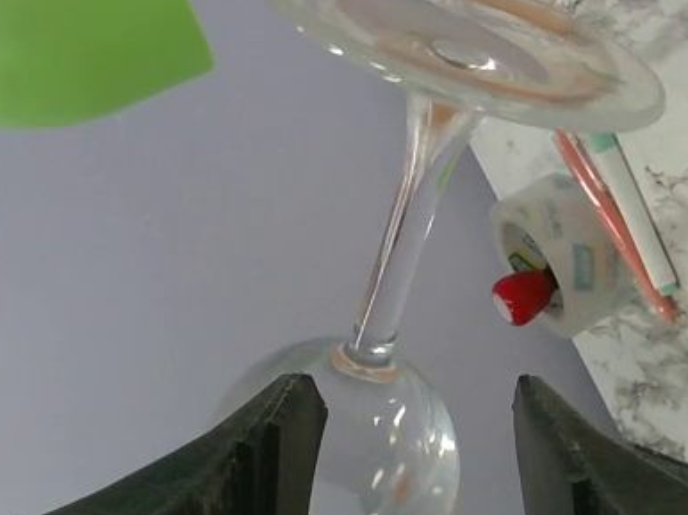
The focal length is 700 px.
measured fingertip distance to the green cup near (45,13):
19 centimetres
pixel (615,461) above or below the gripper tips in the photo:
below
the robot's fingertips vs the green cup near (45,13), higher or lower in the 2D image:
lower
